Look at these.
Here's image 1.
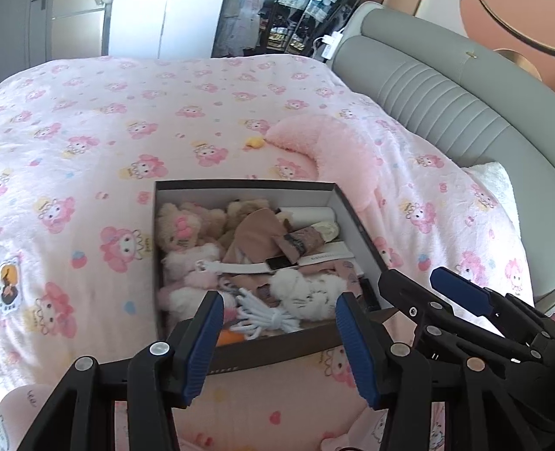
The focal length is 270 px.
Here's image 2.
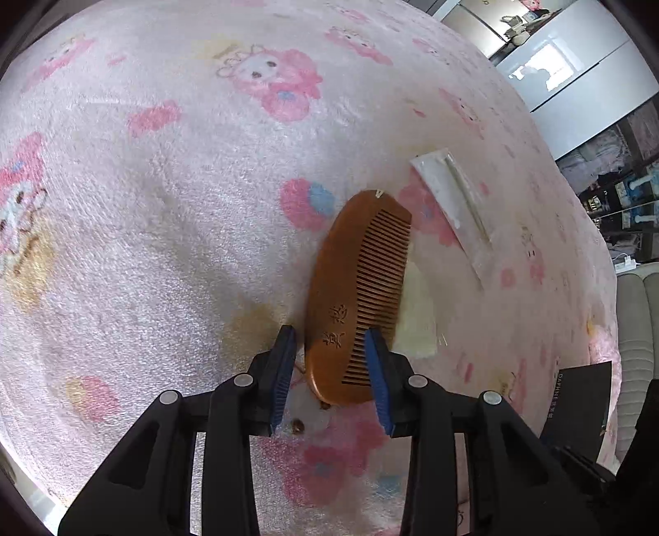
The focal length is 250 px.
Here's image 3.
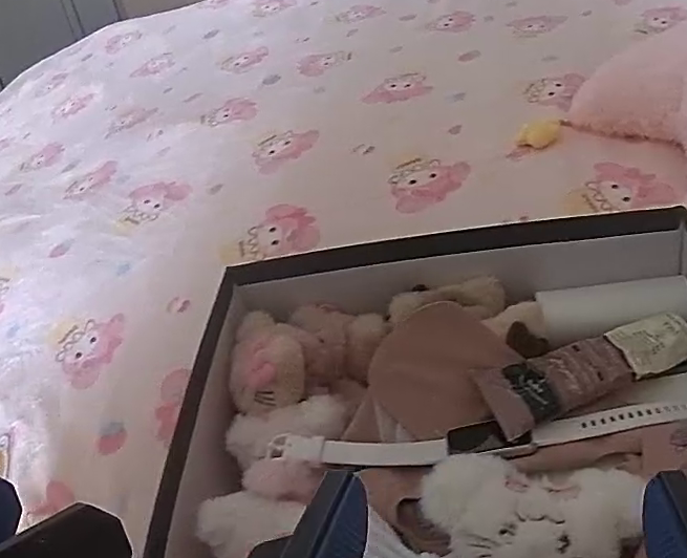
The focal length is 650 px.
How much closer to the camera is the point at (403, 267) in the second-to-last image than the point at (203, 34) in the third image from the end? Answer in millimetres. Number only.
1357
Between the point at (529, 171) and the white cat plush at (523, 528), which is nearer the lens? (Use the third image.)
white cat plush at (523, 528)
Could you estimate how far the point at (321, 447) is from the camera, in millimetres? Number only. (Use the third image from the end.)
254
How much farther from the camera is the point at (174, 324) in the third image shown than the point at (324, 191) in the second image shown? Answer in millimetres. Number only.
428
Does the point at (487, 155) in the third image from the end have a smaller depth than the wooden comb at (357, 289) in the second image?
no
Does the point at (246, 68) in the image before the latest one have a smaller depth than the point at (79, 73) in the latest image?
yes
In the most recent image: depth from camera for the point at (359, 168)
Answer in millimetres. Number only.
666
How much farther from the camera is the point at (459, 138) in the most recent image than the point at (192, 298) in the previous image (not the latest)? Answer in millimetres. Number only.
565
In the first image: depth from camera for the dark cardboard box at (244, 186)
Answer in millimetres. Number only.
401
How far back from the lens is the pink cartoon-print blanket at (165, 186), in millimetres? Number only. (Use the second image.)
94
